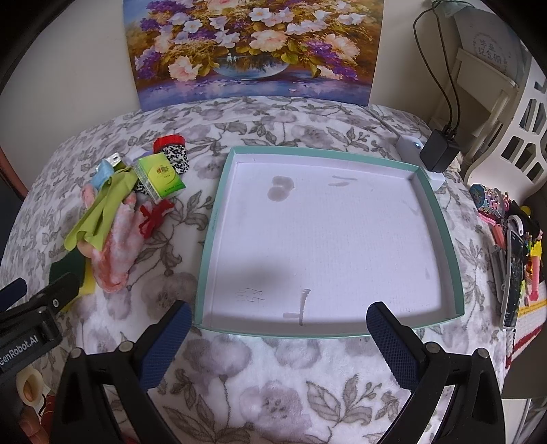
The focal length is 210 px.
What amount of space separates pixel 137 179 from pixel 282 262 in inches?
8.50

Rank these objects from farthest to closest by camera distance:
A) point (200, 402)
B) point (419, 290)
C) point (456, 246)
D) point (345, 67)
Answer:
1. point (345, 67)
2. point (456, 246)
3. point (419, 290)
4. point (200, 402)

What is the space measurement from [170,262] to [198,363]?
0.384ft

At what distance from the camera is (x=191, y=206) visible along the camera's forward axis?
0.26 meters

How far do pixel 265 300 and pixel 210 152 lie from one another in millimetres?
242

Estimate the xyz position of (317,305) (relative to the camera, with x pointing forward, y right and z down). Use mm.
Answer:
(199, 40, 65)

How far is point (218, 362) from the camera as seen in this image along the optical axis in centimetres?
17.2

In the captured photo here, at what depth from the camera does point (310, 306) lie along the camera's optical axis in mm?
199

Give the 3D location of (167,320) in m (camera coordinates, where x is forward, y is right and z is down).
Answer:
(0.080, -0.050, 0.036)

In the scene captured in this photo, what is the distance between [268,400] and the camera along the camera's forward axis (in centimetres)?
15.6

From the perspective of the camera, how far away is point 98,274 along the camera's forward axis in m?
0.16

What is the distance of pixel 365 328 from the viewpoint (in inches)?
7.37

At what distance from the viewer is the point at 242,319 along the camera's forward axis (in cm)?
19.2

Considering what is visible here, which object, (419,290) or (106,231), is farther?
(419,290)

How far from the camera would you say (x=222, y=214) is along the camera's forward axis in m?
0.24

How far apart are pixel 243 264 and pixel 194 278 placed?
5.6 centimetres

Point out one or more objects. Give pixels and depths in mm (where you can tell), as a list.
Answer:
- black charger (439,150): 227 mm
- flower painting (252,48)
- empty teal-rimmed tray (211,239): 207 mm

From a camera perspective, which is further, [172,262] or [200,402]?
[172,262]
